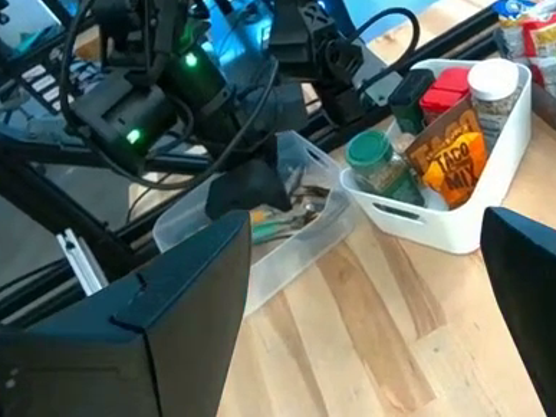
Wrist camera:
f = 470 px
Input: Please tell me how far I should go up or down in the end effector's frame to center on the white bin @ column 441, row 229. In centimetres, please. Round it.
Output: It's 15 centimetres down.
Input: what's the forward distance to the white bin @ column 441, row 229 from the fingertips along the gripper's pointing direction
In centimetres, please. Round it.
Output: Around 27 centimetres forward.
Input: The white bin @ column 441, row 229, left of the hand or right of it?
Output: Right!
